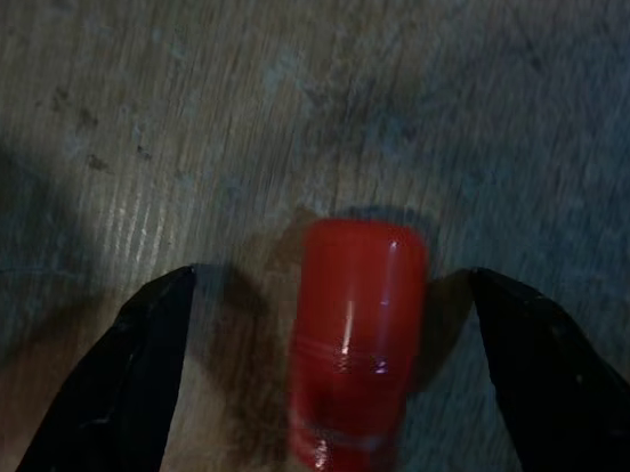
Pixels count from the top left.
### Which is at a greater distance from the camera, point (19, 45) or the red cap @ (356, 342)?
point (19, 45)

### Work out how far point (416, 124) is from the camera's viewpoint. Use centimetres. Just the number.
11.2

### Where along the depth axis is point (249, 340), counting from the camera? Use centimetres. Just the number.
11.8

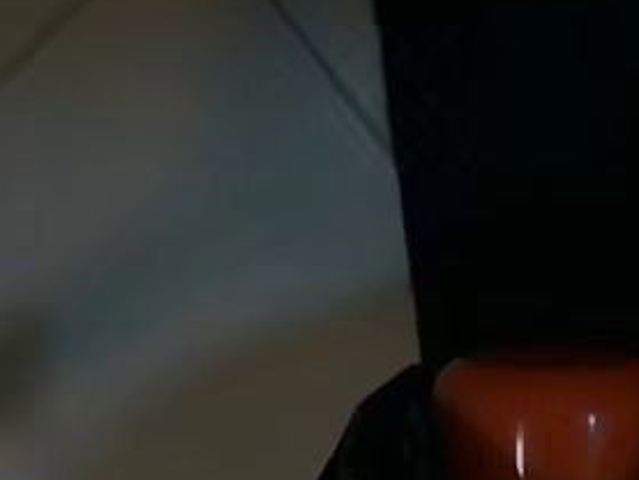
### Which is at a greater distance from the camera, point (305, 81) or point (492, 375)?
point (305, 81)

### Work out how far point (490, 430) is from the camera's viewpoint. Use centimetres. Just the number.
9.0

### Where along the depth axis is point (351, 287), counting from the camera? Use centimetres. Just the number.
67.1

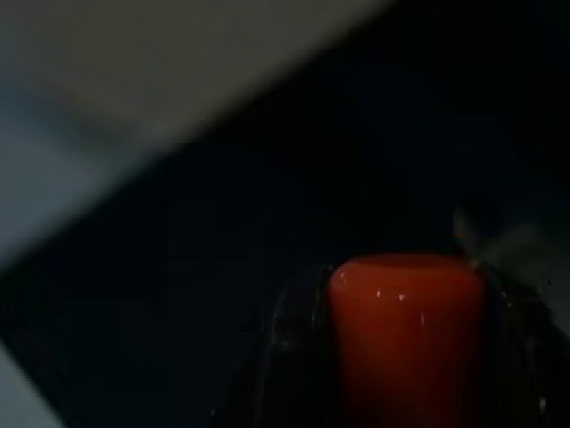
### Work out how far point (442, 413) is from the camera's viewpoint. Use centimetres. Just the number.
8.7

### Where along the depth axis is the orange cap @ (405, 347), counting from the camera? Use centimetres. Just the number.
8.6

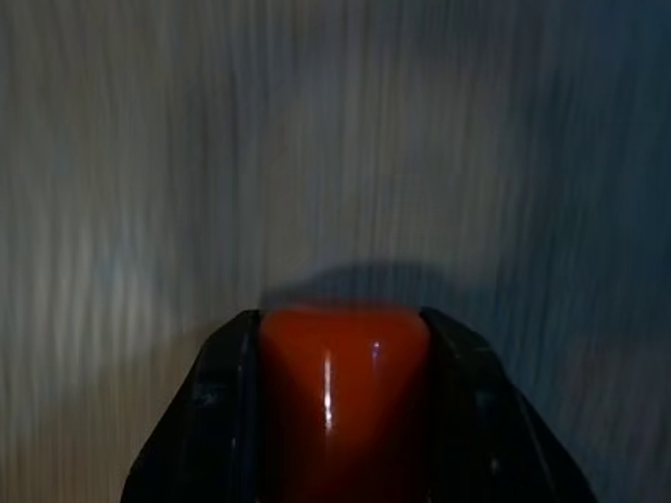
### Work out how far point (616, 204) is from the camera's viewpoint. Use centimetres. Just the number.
12.1

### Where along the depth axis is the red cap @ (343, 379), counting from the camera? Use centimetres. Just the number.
9.0

